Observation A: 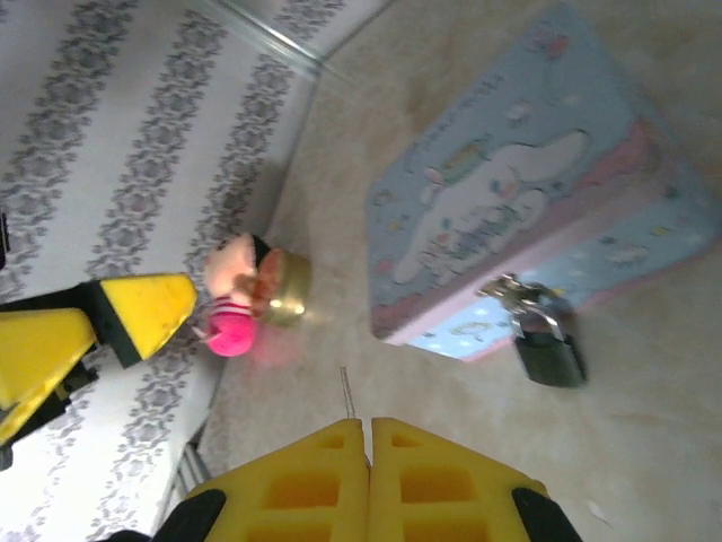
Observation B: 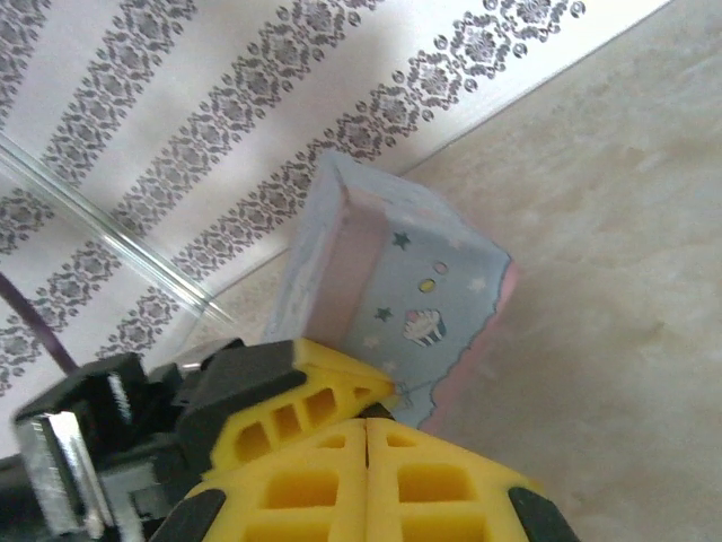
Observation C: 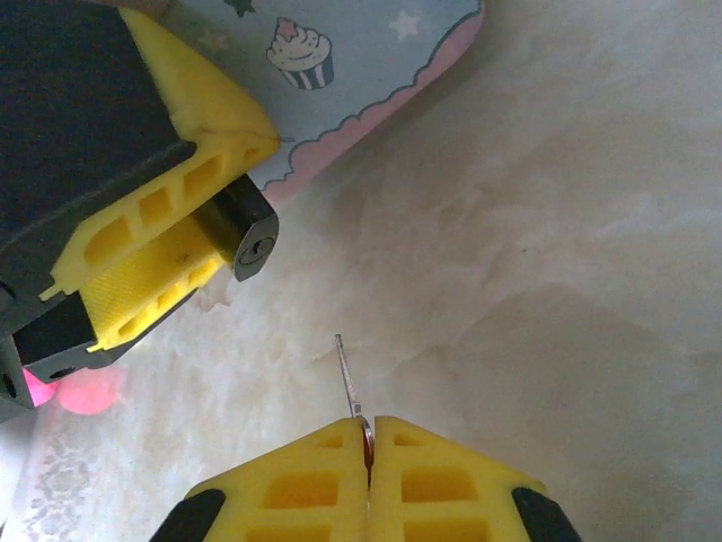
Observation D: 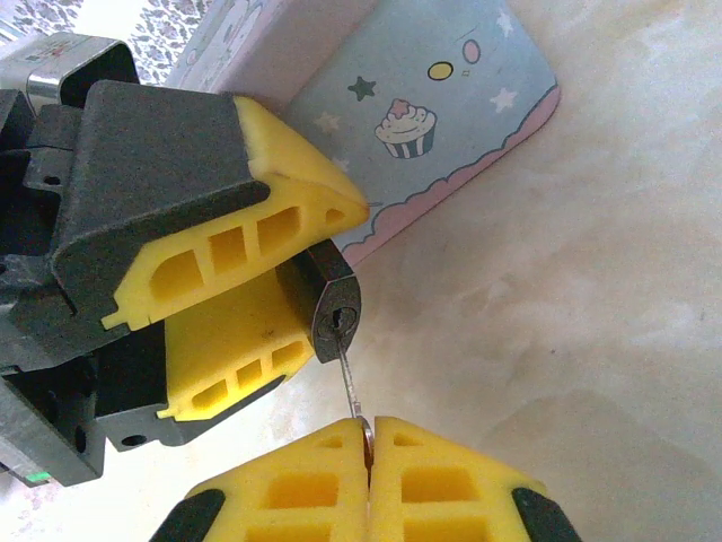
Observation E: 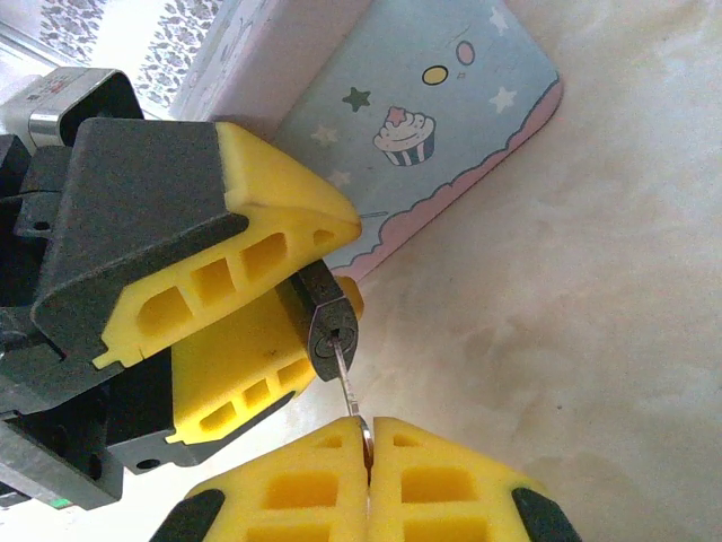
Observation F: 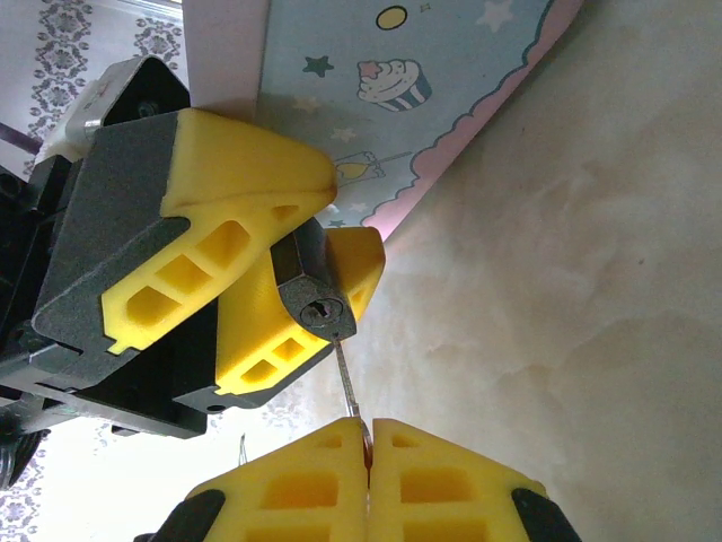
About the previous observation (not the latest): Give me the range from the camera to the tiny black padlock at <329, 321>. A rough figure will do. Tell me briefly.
That's 11 cm.
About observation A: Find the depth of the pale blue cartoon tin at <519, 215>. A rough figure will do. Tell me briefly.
Somewhere near 20 cm.
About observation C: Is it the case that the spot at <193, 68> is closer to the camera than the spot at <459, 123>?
yep
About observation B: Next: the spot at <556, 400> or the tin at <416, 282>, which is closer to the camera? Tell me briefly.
The tin at <416, 282>, it seems.
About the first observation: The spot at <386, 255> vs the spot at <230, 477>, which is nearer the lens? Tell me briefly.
The spot at <230, 477>, I think.
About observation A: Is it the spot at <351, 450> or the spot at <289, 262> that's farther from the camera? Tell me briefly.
It's the spot at <289, 262>.
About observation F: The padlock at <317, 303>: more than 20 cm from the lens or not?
nope
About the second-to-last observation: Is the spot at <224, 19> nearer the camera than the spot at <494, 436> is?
nope
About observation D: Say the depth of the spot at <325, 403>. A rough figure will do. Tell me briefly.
Close to 15 cm.
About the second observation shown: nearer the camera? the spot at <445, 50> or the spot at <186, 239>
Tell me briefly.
The spot at <445, 50> sits closer.
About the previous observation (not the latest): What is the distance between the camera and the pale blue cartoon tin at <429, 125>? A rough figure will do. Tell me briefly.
Approximately 12 cm.
